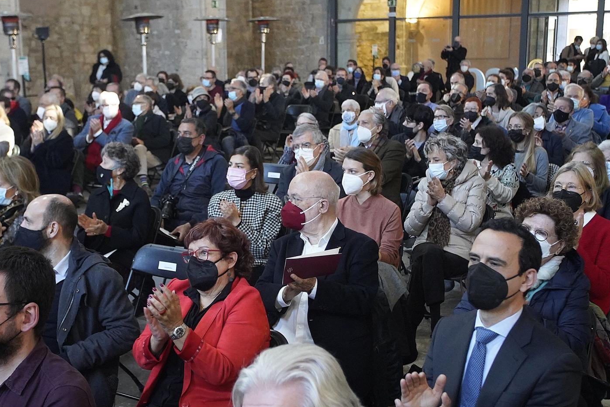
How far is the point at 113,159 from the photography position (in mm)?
4736

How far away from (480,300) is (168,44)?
1580 cm

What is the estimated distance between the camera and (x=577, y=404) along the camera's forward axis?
2.18 metres

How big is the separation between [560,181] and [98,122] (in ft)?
18.0

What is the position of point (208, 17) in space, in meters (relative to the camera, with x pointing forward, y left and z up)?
(16.44, 2.10, 4.04)

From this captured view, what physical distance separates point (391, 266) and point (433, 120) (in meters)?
3.54

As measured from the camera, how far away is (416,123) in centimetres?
683

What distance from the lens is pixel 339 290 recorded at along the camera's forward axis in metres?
3.20

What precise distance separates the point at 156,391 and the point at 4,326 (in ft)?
2.83

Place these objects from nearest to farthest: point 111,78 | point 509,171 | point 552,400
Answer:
1. point 552,400
2. point 509,171
3. point 111,78

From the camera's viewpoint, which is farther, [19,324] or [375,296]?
[375,296]

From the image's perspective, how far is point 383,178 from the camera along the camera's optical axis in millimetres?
5631

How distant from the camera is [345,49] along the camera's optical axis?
20264 mm

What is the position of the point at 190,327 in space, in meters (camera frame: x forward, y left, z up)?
(2.75, 0.42, -0.45)

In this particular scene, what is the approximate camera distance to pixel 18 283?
2.16 metres

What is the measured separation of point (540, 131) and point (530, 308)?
434 centimetres

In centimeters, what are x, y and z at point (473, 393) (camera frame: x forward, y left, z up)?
(225, -49, -56)

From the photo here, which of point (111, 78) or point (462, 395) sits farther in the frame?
point (111, 78)

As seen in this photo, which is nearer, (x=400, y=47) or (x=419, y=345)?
(x=419, y=345)

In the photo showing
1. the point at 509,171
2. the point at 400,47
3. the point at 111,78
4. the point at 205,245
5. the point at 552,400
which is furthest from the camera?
the point at 400,47

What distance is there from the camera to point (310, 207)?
3.46m

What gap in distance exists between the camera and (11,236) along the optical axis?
3920 millimetres

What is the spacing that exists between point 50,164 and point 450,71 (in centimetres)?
1178
